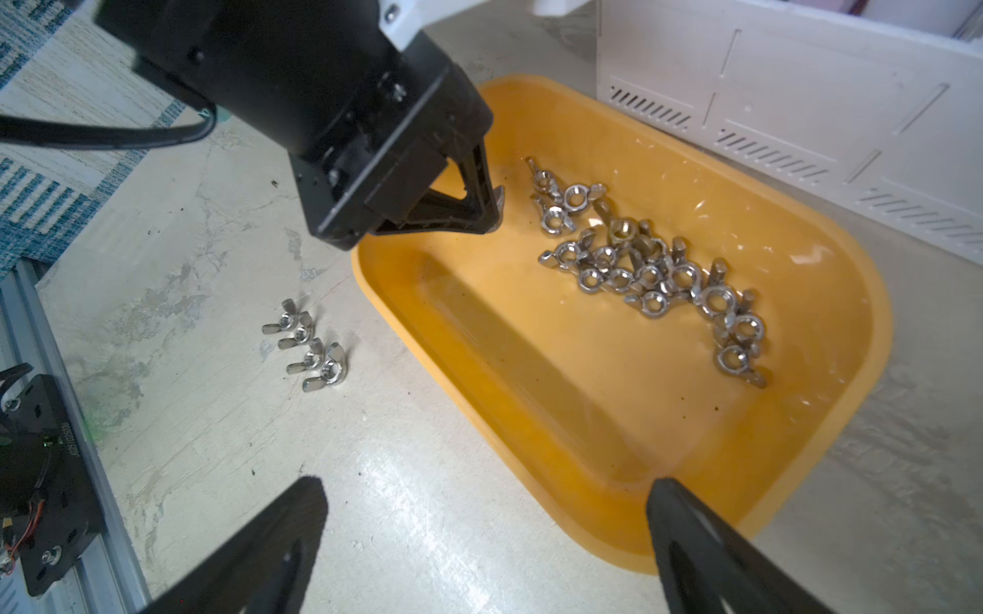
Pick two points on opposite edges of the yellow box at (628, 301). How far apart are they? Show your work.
Physical size ≈ 16.6 cm
Opposite edges: (504, 461), (732, 169)
Size in pixels = sqrt((732 - 504)^2 + (461 - 169)^2) = 370 px
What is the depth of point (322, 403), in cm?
27.0
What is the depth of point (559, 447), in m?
0.208
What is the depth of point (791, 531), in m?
0.170
